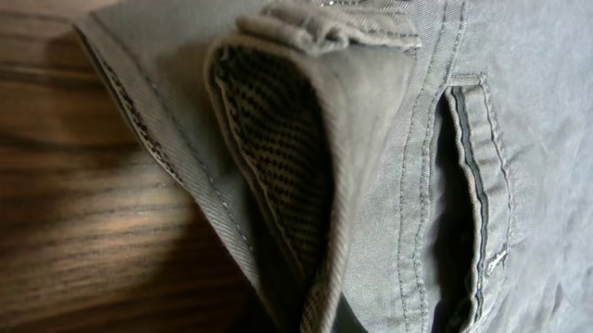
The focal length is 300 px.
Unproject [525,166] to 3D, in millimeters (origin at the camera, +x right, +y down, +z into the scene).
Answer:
(122, 0, 159)

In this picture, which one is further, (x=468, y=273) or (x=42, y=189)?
(x=468, y=273)

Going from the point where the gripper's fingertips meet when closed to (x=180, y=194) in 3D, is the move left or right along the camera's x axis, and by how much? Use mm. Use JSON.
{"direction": "left", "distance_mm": 29}

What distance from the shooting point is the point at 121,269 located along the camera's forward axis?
0.074m

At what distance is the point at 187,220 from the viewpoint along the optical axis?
3.14 inches

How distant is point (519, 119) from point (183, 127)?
16.2 centimetres

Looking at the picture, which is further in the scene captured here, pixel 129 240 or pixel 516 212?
pixel 516 212

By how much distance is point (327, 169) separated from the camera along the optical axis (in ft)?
0.253

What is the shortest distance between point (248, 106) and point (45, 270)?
0.058 metres

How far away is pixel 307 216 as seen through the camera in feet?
0.260

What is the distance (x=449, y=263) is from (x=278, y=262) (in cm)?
9.9

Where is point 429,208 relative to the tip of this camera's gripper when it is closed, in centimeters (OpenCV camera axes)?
(5.7, -1.6, 3.2)

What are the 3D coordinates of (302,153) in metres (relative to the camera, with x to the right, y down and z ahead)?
(0.001, -0.004, 0.077)

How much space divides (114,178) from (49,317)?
0.034 m

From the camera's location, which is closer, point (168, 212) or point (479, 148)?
point (168, 212)

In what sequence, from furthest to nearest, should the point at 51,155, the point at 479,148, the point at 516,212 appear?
the point at 516,212, the point at 479,148, the point at 51,155

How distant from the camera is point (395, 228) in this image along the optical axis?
0.398 ft

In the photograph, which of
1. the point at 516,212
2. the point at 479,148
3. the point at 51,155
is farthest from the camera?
the point at 516,212

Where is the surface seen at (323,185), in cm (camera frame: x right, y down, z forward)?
(0.7, 0.5, 7.8)

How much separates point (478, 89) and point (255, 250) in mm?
121

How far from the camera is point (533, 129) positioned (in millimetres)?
159

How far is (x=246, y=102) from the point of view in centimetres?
7.6

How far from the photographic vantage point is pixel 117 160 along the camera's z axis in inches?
2.72

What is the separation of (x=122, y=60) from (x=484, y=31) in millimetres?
140

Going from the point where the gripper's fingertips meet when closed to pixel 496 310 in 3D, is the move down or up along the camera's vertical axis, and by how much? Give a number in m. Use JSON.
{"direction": "down", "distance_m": 0.044}

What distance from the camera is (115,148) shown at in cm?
6.9

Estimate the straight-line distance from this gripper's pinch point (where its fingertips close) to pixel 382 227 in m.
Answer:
0.042
